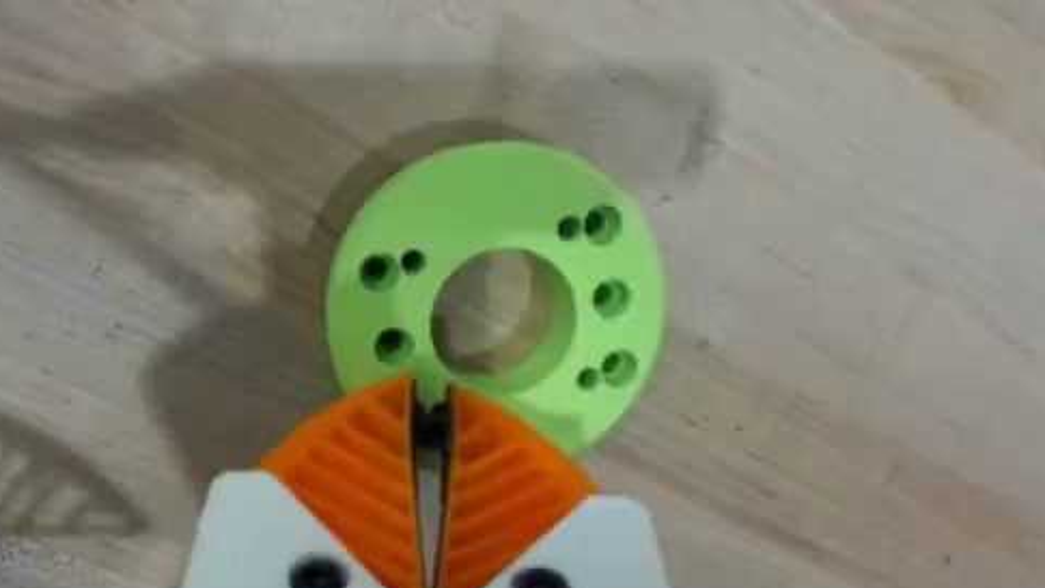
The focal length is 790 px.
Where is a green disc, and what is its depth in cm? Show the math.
Position in the image: (481, 197)
Edges: (341, 239), (663, 328)
Apparent size = sqrt((663 - 341)^2 + (328 - 239)^2) = 334 px
Physical size ≈ 8.7 cm
Depth = focal length * physical size / apparent size = 790 * 8.7 / 334 = 20.6 cm
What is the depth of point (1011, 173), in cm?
23.3
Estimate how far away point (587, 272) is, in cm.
20.0
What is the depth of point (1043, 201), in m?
0.237
